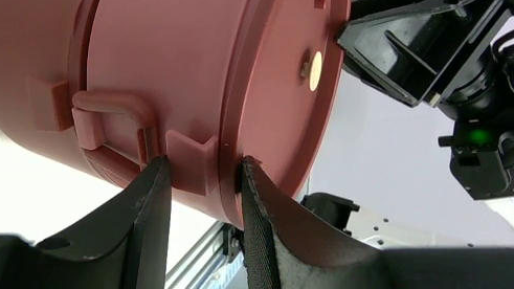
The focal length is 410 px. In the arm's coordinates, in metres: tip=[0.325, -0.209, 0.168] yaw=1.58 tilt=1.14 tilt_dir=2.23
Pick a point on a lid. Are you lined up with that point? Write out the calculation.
Lid: pixel (287, 60)
Where the gripper would land if lowered straight down: (61, 132)
Error right in the image ≈ 0.065 m
Error up in the image ≈ 0.030 m
Image right, in the arm's axes = (cos(yaw), sin(yaw)) = (cos(1.58), sin(1.58)) = (-0.009, 1.000)
Image up, in the arm's axes = (-sin(yaw), cos(yaw)) = (-1.000, -0.009)
Move = error right × image right + error up × image up = 0.065 × (-0.009, 1.000) + 0.030 × (-1.000, -0.009) = (-0.031, 0.065) m
Goal = tip + move = (0.325, -0.209) + (-0.031, 0.065) = (0.294, -0.144) m
Length of the move = √((-0.031)² + 0.065²) = 0.072 m
Lined up (within 0.02 m)? 0.072 ≥ 0.02, so no
